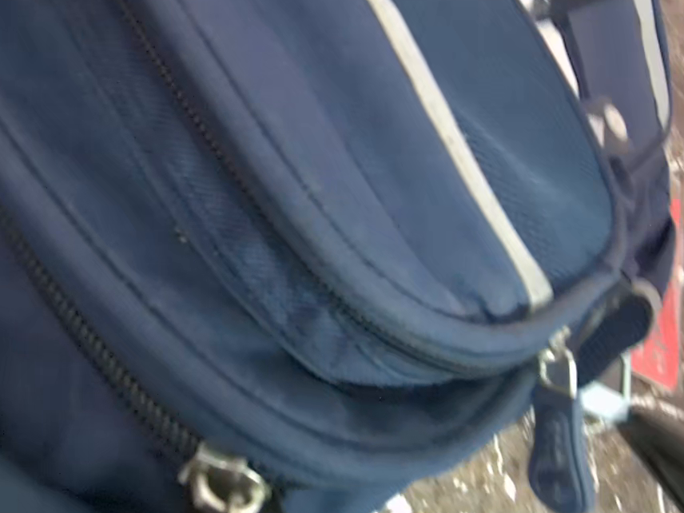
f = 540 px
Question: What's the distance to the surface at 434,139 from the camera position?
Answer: Maybe 0.116 meters.

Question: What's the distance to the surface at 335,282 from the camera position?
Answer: Maybe 0.093 meters.

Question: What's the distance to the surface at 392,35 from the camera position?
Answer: Maybe 0.116 meters.

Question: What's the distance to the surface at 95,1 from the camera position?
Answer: Maybe 0.083 meters.

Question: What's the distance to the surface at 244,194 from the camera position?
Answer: Maybe 0.089 meters.

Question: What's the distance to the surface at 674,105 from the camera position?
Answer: Maybe 0.565 meters.

